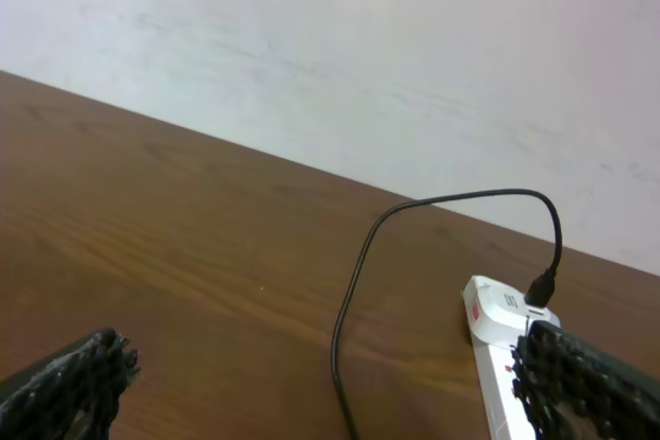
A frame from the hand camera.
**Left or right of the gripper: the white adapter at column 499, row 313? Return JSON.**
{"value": "right"}

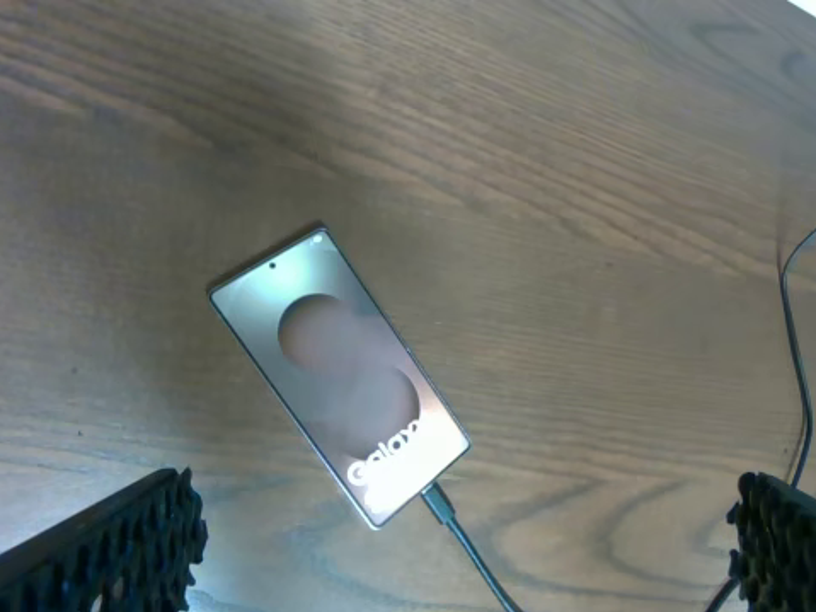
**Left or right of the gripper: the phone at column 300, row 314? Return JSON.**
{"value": "left"}

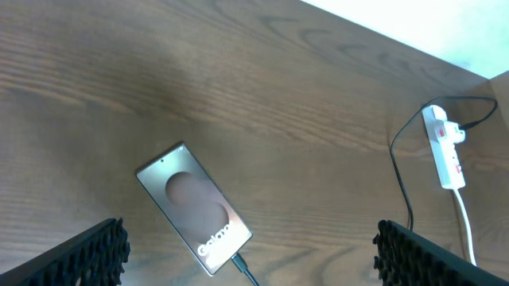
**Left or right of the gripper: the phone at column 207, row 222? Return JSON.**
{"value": "left"}

